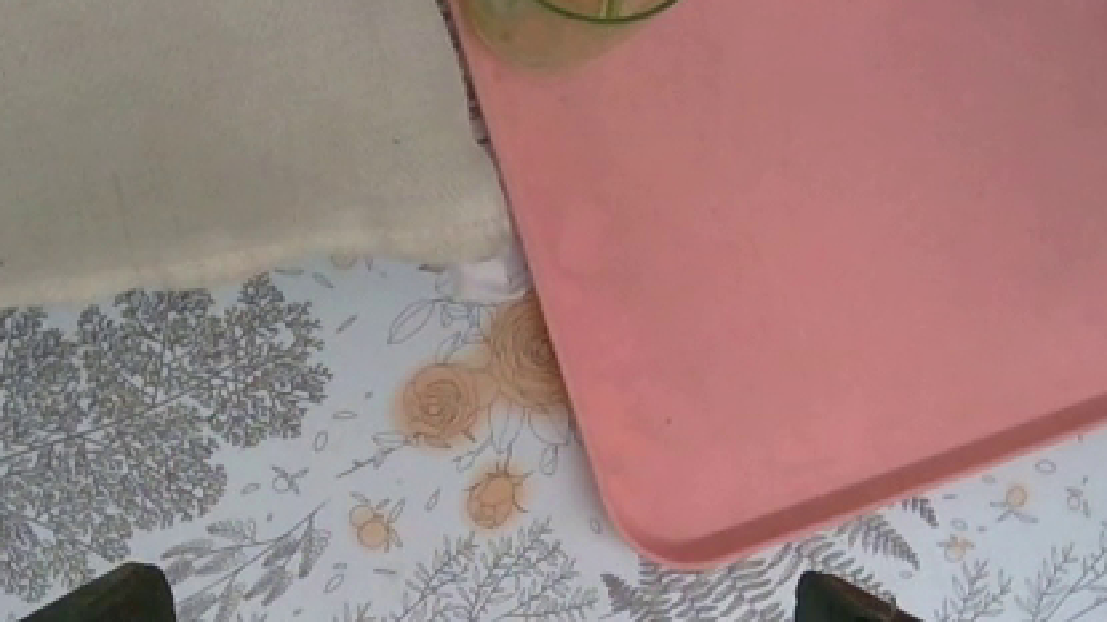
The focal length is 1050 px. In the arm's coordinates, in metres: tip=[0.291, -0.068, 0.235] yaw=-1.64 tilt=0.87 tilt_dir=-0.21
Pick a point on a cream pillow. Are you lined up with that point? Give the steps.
Cream pillow: pixel (30, 57)
Spot straight below the gripper: (385, 503)
Gap right in the image ≈ -0.088 m
Gap up in the image ≈ 0.108 m
Image right, in the arm's axes = (cos(yaw), sin(yaw)) = (cos(-1.64), sin(-1.64)) = (-0.069, -0.998)
Image up, in the arm's axes = (-sin(yaw), cos(yaw)) = (0.998, -0.069)
Move = gap right · image right + gap up · image up = -0.088 · (-0.069, -0.998) + 0.108 · (0.998, -0.069) = (0.114, 0.080) m
Goal = tip + move = (0.291, -0.068) + (0.114, 0.080) = (0.405, 0.012) m
Distance to move = √(0.114² + 0.080²) = 0.139 m
Lined up (within 0.02 m)? 0.139 ≥ 0.02, so no
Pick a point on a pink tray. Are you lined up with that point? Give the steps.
Pink tray: pixel (908, 297)
Spot straight below the gripper: (385, 503)
Gap right in the image ≈ 0.199 m
Gap up in the image ≈ 0.077 m
Image right, in the arm's axes = (cos(yaw), sin(yaw)) = (cos(-1.64), sin(-1.64)) = (-0.069, -0.998)
Image up, in the arm's axes = (-sin(yaw), cos(yaw)) = (0.998, -0.069)
Move = gap right · image right + gap up · image up = 0.199 · (-0.069, -0.998) + 0.077 · (0.998, -0.069) = (0.063, -0.204) m
Goal = tip + move = (0.291, -0.068) + (0.063, -0.204) = (0.354, -0.272) m
Distance to move = √(0.063² + (-0.204)²) = 0.214 m
Lined up (within 0.02 m)? 0.214 ≥ 0.02, so no
